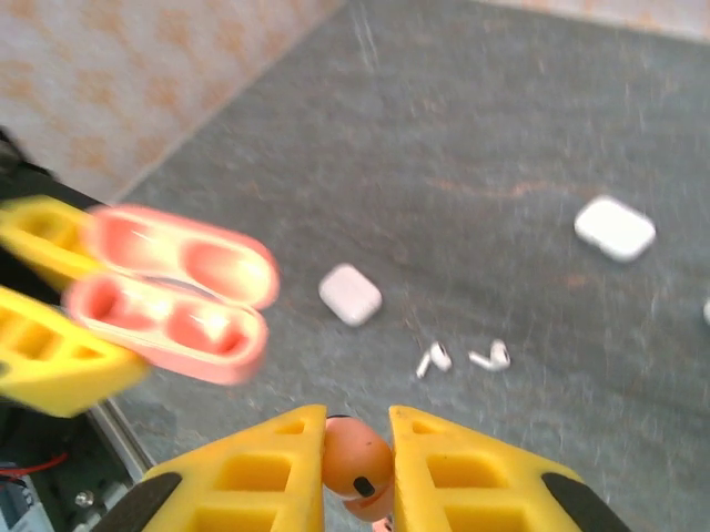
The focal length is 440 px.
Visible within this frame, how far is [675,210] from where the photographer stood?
38.7 centimetres

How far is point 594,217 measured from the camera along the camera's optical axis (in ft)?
1.255

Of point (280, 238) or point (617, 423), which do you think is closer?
point (617, 423)

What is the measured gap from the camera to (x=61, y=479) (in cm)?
39.4

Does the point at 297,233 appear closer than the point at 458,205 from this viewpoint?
No

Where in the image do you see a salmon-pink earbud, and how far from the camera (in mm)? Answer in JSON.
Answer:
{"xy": [357, 463], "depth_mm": 81}

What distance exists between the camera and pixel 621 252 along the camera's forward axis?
1.195ft

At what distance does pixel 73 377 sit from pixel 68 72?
1.959 feet

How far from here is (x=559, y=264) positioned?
38.9cm

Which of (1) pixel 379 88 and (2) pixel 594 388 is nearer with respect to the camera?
(2) pixel 594 388

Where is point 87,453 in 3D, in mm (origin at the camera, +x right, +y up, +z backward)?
(-255, -180, -402)

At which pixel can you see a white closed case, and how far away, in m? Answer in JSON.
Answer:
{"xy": [351, 294], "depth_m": 0.406}

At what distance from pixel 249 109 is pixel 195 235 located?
0.563 meters

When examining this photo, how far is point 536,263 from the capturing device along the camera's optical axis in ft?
1.298

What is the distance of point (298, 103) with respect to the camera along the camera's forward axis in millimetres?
609

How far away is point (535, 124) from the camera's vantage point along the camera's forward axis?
1.571ft

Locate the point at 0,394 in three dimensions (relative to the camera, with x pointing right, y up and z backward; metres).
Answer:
(-0.107, -0.039, -0.128)

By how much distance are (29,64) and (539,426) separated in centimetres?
68.9

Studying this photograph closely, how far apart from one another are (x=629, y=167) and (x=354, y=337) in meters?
0.315
